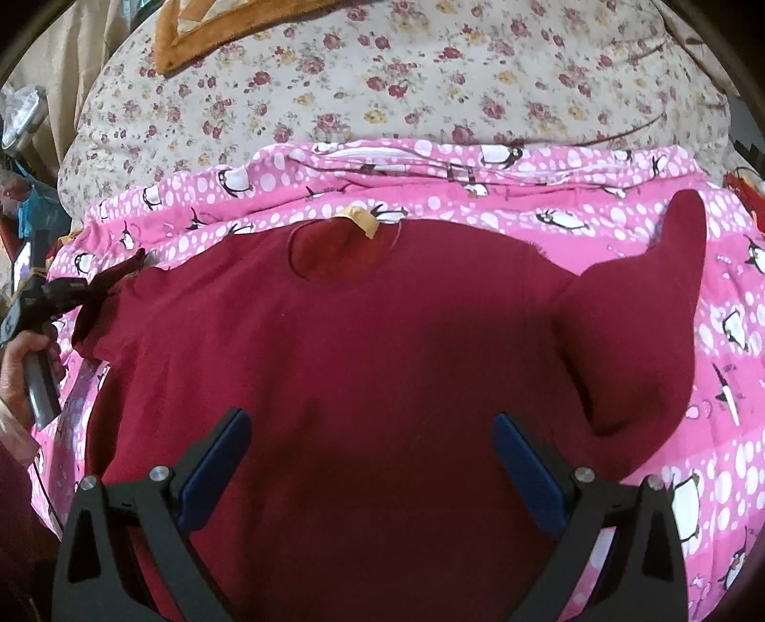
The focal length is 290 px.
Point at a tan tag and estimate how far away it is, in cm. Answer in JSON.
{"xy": [364, 220], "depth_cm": 24.0}
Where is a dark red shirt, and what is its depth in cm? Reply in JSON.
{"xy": [372, 345], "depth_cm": 17.3}
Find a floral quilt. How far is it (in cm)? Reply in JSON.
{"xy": [383, 82], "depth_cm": 26.3}
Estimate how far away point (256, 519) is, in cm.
11.7
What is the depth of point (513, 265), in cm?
18.4
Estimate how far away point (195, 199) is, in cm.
33.0
